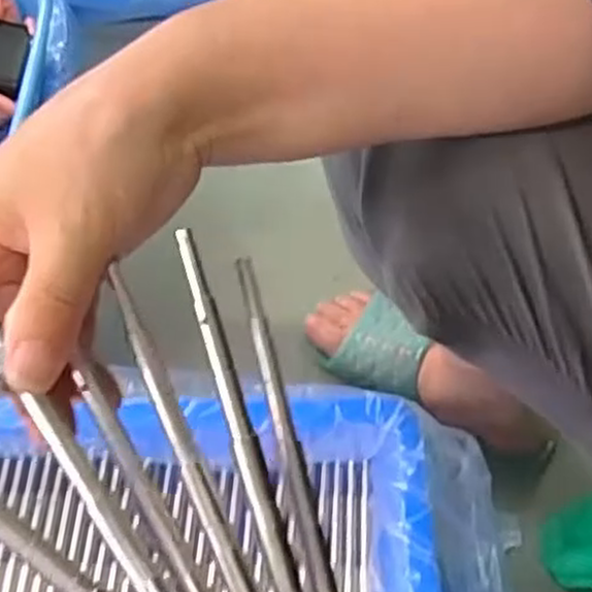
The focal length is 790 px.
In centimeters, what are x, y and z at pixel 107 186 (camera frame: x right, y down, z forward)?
(-5.8, -3.4, 23.7)

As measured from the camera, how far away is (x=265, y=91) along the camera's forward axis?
27.0 centimetres

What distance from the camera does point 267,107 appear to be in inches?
10.77

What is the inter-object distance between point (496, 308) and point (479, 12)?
16.0 cm

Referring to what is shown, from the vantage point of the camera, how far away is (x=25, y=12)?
678 mm

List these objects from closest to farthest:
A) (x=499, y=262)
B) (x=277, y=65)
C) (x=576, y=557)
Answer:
(x=277, y=65) < (x=499, y=262) < (x=576, y=557)

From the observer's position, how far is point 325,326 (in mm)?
714

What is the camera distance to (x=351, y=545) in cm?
56.3

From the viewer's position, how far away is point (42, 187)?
24.0cm

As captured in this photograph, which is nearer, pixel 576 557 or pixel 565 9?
pixel 565 9

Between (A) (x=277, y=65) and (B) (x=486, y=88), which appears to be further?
(B) (x=486, y=88)

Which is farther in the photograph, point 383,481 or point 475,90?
point 383,481

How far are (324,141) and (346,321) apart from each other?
425 mm

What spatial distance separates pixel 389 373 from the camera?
0.680m

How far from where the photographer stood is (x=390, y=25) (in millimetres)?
269

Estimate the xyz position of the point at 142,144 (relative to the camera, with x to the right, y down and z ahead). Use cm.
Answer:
(-4.8, -4.8, 24.4)

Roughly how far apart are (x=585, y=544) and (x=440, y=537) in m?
0.210

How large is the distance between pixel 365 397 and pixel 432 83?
9.80 inches

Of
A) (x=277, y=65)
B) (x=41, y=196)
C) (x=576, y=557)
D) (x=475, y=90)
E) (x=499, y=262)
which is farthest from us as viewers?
(x=576, y=557)

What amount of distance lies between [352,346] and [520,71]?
1.369ft

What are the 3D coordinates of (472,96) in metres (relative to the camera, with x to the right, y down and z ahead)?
(0.066, -0.076, 0.296)

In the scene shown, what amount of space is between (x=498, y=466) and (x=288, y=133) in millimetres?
469

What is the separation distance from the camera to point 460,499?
1.661 feet
